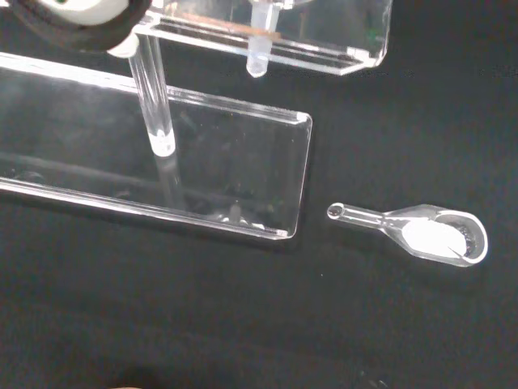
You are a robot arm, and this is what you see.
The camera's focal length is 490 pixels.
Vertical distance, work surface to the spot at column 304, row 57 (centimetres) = 17.8
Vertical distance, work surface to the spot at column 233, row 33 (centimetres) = 18.0
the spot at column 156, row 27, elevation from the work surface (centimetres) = 17.6
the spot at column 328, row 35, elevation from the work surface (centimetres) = 18.3
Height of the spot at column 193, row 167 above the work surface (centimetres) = 0.0
